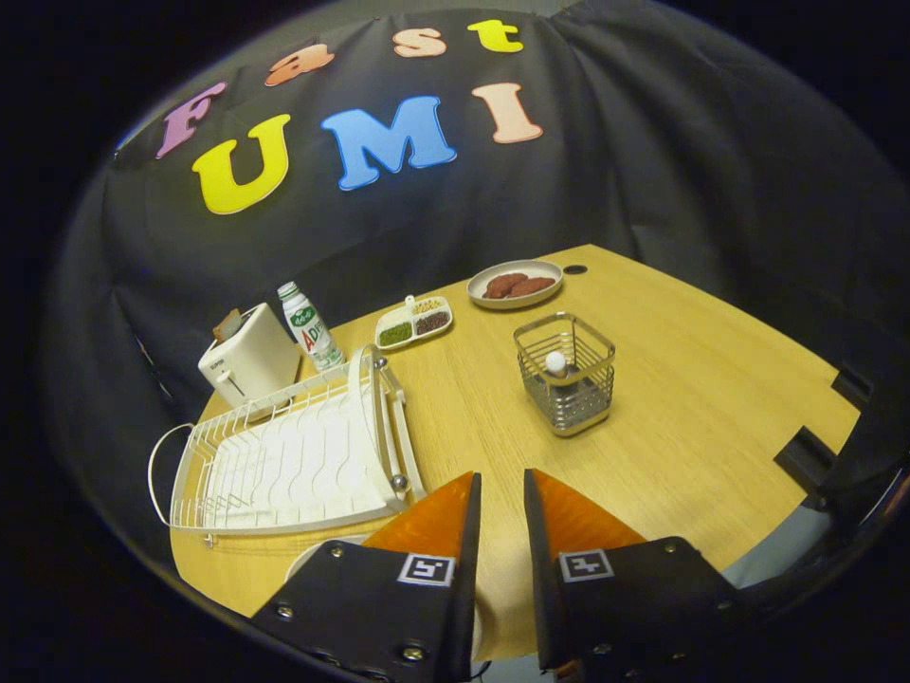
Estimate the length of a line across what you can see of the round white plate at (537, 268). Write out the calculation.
Real span ≈ 21.1 cm
Opposite edges: (468, 291), (562, 277)
Apparent span = √((562 − 468)² + (291 − 277)²) = 95 px
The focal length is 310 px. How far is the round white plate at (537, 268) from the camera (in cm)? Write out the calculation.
Depth = focal length × real span ÷ apparent span = 310 × 21.1 ÷ 95 = 68.9 cm
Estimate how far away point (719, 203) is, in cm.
62.0
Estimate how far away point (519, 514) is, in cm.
24.1
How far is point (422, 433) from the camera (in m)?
0.359
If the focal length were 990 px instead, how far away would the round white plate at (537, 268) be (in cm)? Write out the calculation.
Depth = focal length × real span ÷ apparent span = 990 × 21.1 ÷ 95 = 219.9 cm
